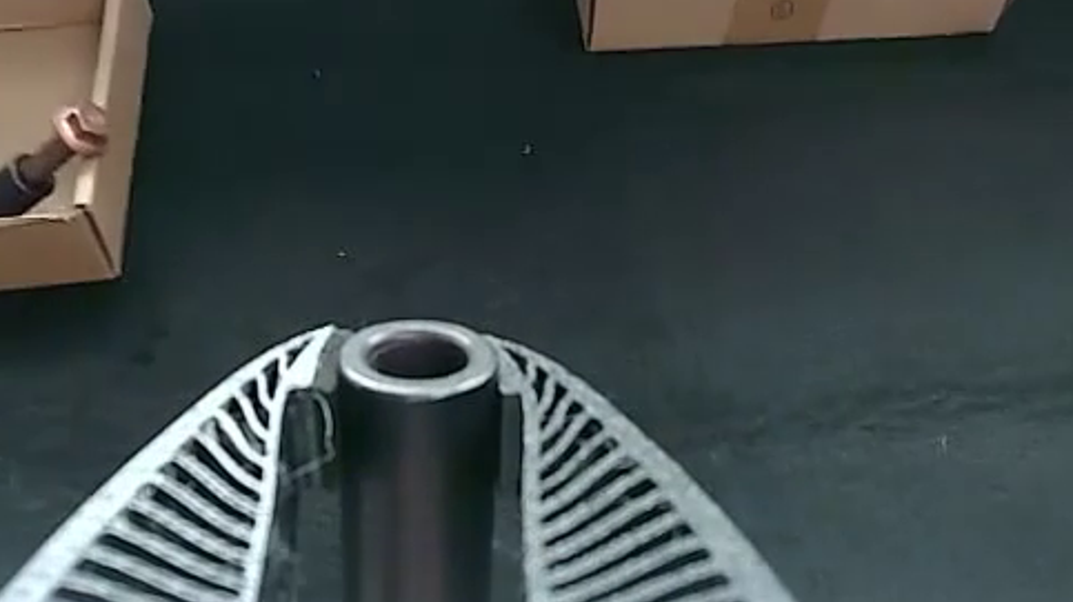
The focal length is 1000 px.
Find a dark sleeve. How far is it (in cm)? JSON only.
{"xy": [412, 509], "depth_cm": 11.8}
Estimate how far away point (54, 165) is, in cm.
34.8
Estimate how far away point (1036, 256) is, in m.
0.363
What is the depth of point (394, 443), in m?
0.114
